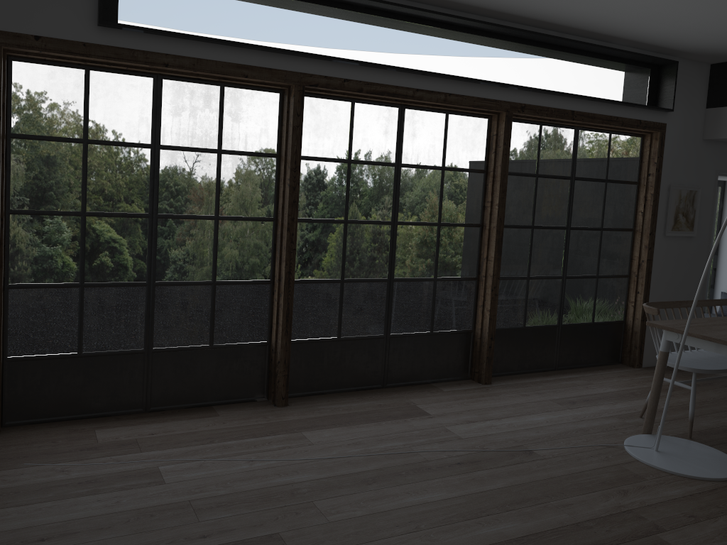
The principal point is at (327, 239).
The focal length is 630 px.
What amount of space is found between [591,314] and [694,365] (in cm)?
150

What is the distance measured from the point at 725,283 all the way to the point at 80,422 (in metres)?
6.78

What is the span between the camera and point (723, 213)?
705 cm

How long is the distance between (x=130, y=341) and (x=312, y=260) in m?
1.33

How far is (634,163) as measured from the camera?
5739 mm

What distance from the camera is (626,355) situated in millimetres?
5878

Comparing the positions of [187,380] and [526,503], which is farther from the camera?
[187,380]

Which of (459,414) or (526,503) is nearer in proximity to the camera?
(526,503)

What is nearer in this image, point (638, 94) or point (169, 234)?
point (169, 234)

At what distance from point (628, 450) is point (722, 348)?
822 millimetres

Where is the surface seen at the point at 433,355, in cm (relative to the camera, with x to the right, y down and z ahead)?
(85, 93, 498)

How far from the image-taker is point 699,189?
19.4ft

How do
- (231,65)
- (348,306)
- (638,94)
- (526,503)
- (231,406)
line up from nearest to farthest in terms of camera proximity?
(526,503) < (231,65) < (231,406) < (348,306) < (638,94)

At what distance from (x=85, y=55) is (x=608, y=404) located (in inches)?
170

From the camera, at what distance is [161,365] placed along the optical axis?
4.05 metres

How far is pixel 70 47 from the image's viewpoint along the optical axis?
11.5 ft

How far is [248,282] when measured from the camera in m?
4.25

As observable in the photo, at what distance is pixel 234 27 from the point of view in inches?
158

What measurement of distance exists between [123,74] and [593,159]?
399cm

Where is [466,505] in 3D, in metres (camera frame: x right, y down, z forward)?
(0.68, 1.30, 3.06)

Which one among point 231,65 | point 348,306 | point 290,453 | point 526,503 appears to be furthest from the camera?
point 348,306

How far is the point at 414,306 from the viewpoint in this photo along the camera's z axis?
4.86m

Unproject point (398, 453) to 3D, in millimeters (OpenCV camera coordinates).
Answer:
(416, 1242, 3624)
